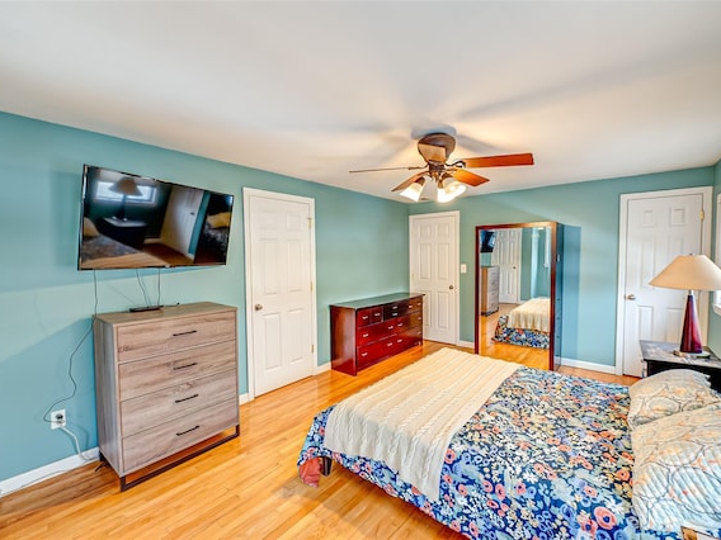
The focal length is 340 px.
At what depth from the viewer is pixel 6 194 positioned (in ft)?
6.89

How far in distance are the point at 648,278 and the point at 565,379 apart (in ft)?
7.01

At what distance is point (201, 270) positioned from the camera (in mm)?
2996

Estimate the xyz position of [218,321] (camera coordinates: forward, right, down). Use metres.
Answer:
(2.56, -1.06, 0.39)

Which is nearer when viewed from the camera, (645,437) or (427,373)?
(645,437)

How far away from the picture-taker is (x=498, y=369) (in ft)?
8.67

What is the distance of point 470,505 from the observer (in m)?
1.56

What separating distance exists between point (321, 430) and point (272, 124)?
2010mm

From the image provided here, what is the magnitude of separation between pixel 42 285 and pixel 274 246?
182 centimetres

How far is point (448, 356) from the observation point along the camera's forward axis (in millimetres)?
2944

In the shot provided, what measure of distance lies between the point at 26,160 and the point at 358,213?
3202mm

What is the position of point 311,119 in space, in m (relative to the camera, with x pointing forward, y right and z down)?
(2.17, -0.31, -0.97)

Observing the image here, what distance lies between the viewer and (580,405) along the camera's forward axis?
80.5 inches

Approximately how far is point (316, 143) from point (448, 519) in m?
2.51

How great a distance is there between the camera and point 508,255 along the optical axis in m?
4.10

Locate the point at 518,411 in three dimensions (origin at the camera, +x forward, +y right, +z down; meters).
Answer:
(1.97, 0.94, 0.84)

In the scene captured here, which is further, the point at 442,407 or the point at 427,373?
the point at 427,373

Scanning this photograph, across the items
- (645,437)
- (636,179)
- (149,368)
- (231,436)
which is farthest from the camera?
(636,179)

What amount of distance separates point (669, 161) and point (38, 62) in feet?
15.2

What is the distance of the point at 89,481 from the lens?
2.23 metres

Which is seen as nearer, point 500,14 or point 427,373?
point 500,14

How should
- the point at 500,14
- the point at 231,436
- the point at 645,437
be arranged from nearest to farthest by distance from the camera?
the point at 500,14
the point at 645,437
the point at 231,436

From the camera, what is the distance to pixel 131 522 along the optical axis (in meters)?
1.87
